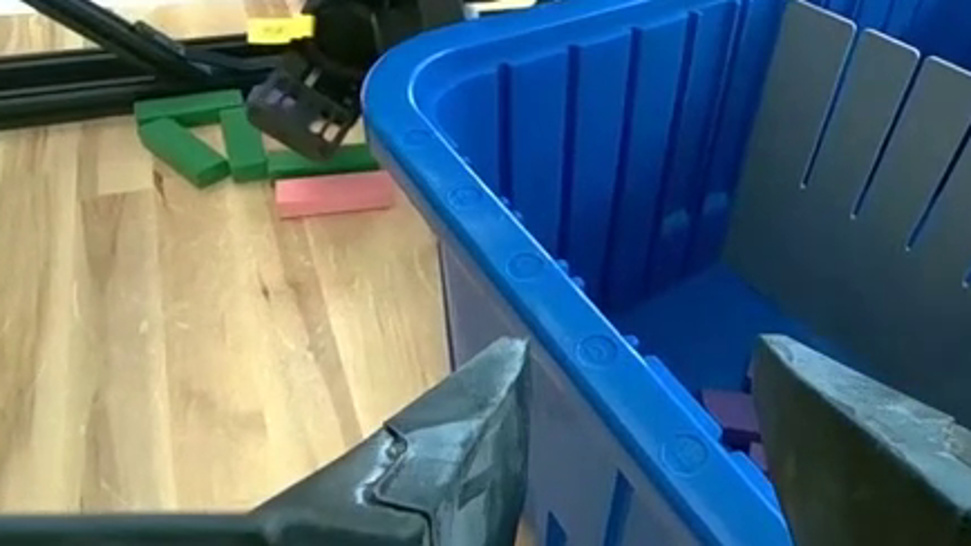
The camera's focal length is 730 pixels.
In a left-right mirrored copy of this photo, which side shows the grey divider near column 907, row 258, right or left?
Left
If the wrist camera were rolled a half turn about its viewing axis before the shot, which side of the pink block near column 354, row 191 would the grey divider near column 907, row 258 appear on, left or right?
Left
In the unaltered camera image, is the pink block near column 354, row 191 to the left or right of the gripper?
Left
